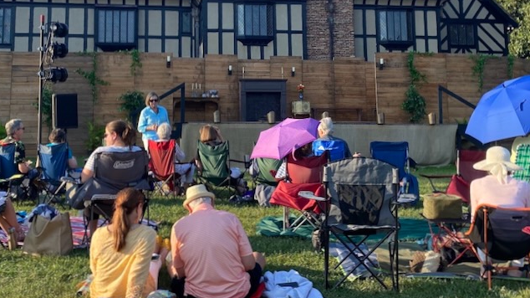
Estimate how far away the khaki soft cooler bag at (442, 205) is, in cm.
485.7
